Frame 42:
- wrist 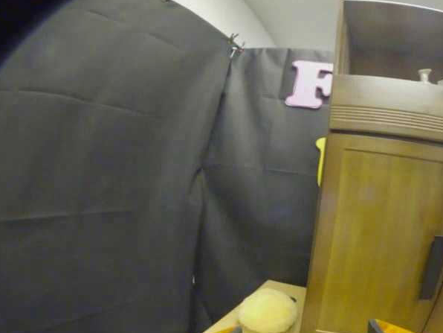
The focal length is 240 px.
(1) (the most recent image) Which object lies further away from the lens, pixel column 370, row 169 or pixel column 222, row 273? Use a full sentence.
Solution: Of pixel column 370, row 169 and pixel column 222, row 273, the one sitting further away is pixel column 222, row 273.
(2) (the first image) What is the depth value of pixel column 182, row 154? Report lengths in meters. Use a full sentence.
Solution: The depth of pixel column 182, row 154 is 0.984 metres.
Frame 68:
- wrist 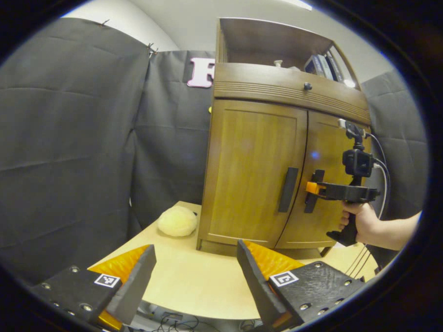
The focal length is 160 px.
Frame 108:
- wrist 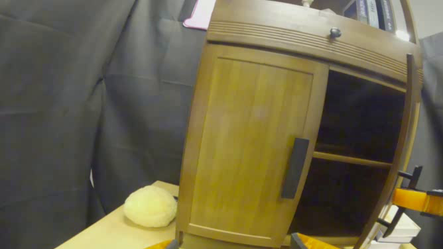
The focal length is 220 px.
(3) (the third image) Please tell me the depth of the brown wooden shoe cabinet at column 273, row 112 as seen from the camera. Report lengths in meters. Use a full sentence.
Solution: The brown wooden shoe cabinet at column 273, row 112 sits 0.406 metres from the camera.
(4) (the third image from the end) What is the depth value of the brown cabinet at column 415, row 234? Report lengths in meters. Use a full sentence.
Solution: The brown cabinet at column 415, row 234 lies at roughly 0.270 metres from the camera.
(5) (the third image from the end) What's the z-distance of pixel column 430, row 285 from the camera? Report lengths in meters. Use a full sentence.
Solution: Along the camera's viewing axis, pixel column 430, row 285 is 0.227 metres out.
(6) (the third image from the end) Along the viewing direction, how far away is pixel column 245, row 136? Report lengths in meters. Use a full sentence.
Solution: Pixel column 245, row 136 lies at roughly 1.008 metres from the camera.
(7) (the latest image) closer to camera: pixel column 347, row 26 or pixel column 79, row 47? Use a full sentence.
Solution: Weighing pixel column 347, row 26 against pixel column 79, row 47 for camera distance, the nearer is pixel column 347, row 26.
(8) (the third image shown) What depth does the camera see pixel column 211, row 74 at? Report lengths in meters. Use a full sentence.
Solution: Pixel column 211, row 74 has a depth from the camera of 0.416 metres.
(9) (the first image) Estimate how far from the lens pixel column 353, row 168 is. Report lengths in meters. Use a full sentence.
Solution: The picture puts pixel column 353, row 168 at a depth of 0.342 metres.
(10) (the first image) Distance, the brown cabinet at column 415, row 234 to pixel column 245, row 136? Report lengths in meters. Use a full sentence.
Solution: The Euclidean distance from the brown cabinet at column 415, row 234 to pixel column 245, row 136 measures 0.809 metres.
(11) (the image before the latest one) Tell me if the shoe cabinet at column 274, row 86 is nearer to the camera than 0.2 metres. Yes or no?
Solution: No.
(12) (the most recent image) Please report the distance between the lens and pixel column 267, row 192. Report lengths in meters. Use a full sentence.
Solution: The distance from the camera to pixel column 267, row 192 is 0.423 metres.
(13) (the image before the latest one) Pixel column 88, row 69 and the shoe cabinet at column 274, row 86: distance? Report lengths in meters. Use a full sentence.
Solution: Taking depth into account, pixel column 88, row 69 and the shoe cabinet at column 274, row 86 are 0.908 metres apart.
